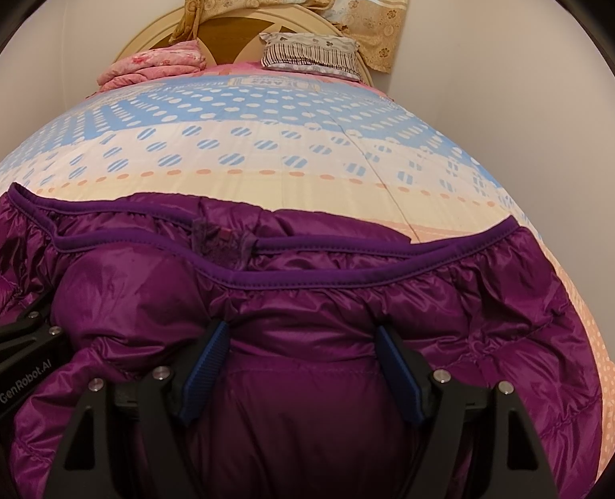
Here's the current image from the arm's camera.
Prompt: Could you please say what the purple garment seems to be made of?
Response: It seems to be made of a shiny, padded synthetic fabric, such as nylon.

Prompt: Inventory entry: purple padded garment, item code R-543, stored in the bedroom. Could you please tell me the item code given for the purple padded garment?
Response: The item code is R-543.

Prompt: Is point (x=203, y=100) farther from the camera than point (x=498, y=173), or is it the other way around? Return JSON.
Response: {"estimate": "point (x=498, y=173)"}

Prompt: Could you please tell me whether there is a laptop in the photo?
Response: No, there is no laptop in view.

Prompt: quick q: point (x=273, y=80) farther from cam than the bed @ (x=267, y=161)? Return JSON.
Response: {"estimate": true}

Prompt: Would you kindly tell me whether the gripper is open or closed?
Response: It appears open.

